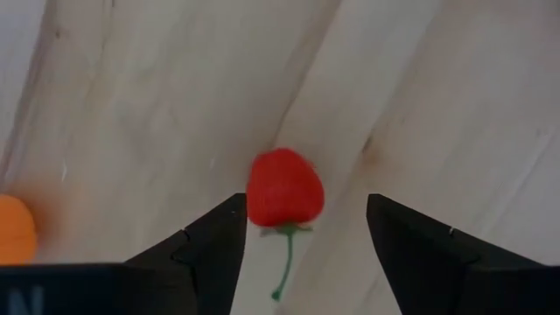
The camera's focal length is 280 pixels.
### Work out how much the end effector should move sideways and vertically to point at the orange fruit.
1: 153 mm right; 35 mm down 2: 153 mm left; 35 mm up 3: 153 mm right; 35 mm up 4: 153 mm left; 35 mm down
4

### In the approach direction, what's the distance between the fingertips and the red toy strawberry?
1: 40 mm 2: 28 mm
2

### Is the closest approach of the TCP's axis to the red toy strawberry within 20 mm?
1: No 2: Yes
2

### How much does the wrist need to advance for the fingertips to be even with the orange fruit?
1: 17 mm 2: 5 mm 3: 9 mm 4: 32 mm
4

